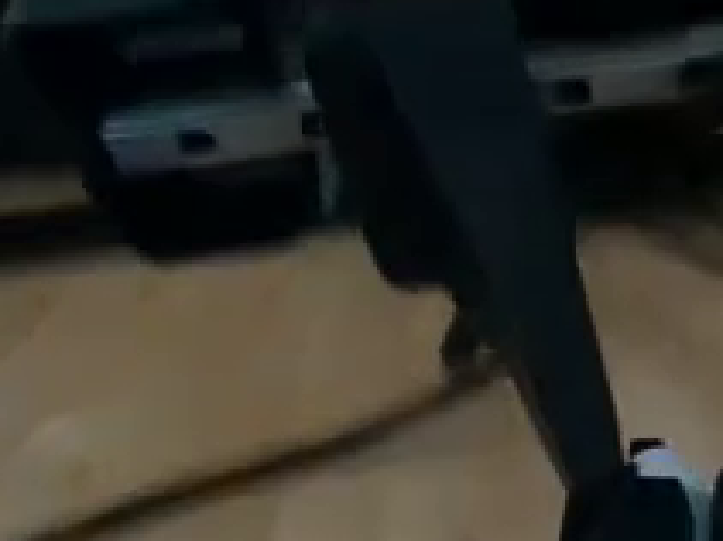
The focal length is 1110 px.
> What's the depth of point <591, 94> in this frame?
17.5 cm
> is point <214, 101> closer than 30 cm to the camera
yes
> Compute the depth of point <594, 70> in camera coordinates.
17.3 cm
